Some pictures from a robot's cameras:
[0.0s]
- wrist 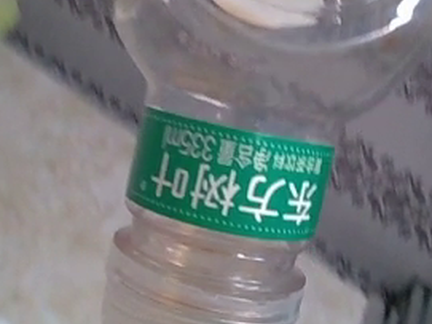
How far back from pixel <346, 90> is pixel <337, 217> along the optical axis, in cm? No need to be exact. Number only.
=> 60
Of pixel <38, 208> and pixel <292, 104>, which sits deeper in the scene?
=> pixel <38, 208>
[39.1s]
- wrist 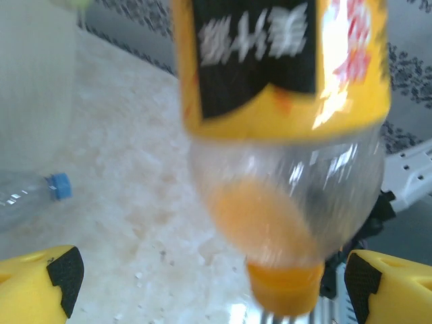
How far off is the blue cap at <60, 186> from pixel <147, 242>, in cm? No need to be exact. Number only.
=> 13
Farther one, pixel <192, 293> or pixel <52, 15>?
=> pixel <192, 293>
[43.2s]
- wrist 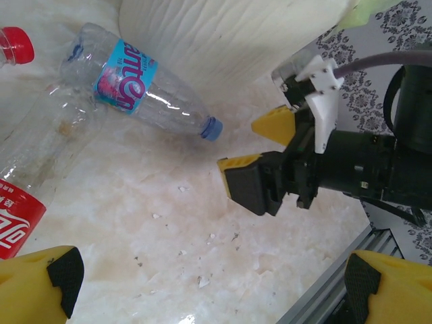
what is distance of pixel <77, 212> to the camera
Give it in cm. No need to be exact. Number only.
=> 26
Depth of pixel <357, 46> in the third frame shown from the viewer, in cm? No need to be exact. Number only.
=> 61
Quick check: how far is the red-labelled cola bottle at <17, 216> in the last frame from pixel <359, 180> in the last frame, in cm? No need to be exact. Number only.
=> 27
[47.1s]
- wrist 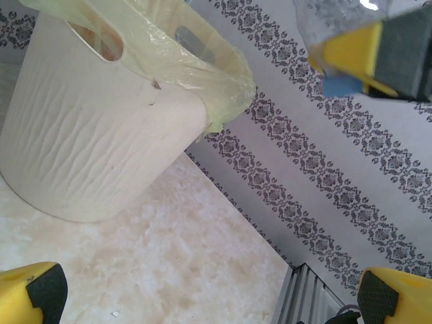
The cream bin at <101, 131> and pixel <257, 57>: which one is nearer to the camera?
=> cream bin at <101, 131>
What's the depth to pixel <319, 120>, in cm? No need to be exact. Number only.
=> 71
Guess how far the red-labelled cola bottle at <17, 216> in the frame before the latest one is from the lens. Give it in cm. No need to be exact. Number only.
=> 19
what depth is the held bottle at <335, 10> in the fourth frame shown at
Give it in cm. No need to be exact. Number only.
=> 25
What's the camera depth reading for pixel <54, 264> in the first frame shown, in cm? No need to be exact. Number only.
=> 50
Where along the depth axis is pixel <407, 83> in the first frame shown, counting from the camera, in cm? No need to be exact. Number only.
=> 61
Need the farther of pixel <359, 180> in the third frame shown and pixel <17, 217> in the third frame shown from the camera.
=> pixel <359, 180> in the third frame shown
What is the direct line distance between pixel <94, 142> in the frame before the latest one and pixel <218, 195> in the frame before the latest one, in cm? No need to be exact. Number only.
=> 17
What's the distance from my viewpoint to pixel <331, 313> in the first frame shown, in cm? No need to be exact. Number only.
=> 60
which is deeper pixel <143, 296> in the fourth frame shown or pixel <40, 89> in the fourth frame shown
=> pixel <143, 296> in the fourth frame shown
